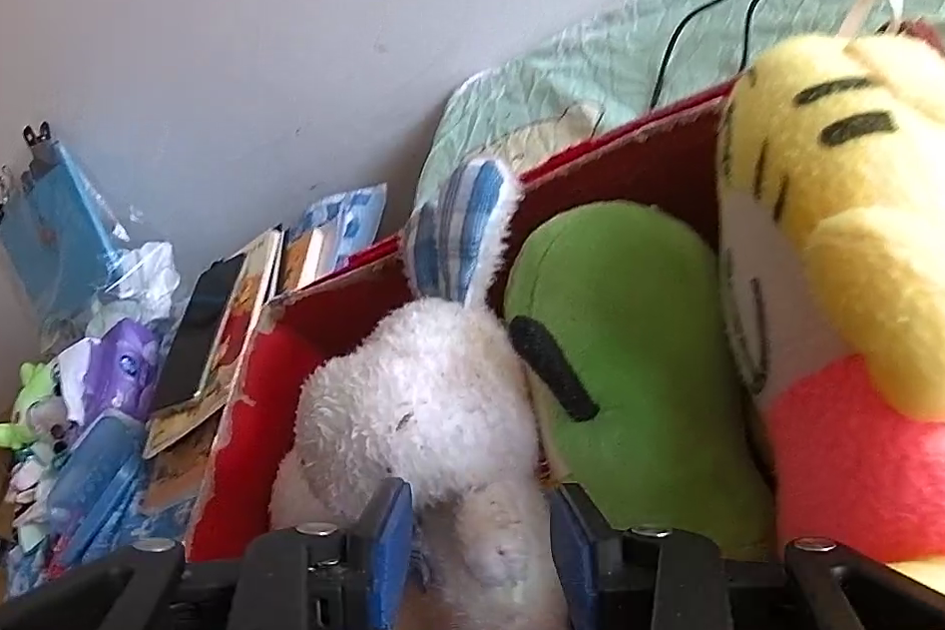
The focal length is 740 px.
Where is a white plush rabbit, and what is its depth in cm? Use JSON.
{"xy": [428, 403], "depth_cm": 18.3}
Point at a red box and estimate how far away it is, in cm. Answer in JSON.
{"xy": [656, 160], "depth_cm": 23.3}
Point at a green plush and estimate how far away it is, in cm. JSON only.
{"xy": [611, 304], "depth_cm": 19.6}
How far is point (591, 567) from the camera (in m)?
0.10
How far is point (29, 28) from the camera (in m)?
0.63
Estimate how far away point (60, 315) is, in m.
0.80
